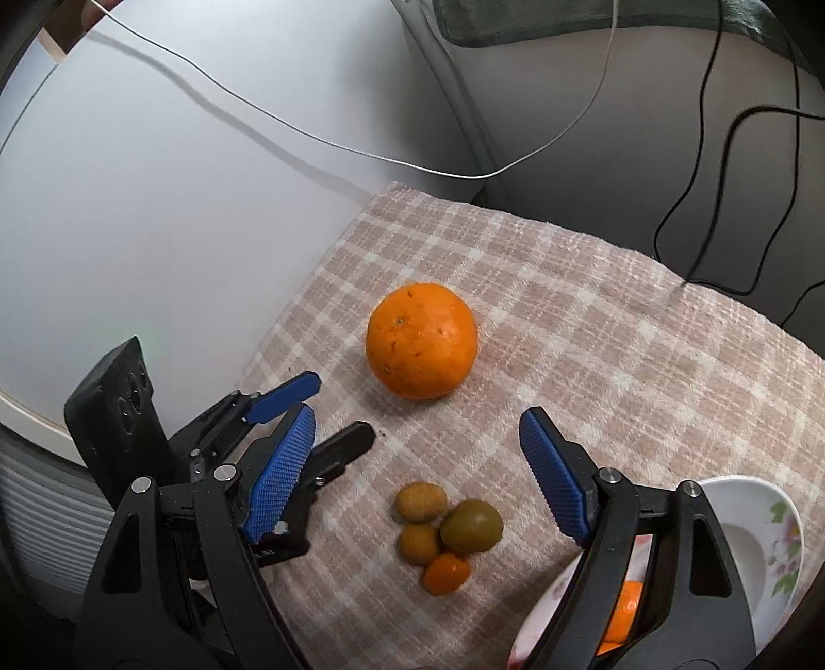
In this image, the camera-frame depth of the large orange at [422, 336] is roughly 18 centimetres.
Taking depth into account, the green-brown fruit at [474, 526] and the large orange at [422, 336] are 11 centimetres apart.
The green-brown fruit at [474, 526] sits 14 centimetres from the camera.
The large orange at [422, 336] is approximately 7 centimetres in width.
